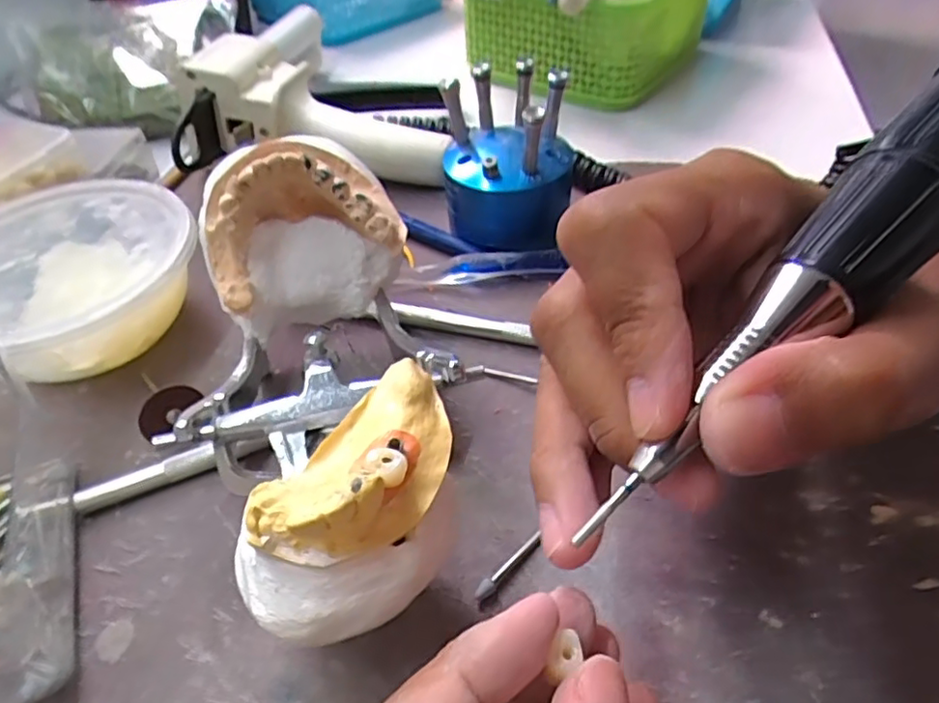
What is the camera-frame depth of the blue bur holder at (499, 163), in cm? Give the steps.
Opposite edges: (519, 60), (519, 251)
True span across the line of sight ≈ 8.7 cm
Apparent span = 251 - 60 = 191 px
Focal length ≈ 630 px
Distance from the camera = focal length · true span / apparent span = 630 · 8.7 / 191 = 28.7 cm
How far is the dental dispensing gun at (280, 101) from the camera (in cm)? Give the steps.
Opposite edges: (176, 126), (451, 142)
True span across the line of sight ≈ 15.2 cm
Apparent span = √((451 - 176)² + (142 - 126)²) = 275 px
Distance from the camera = focal length · true span / apparent span = 630 · 15.2 / 275 = 34.8 cm
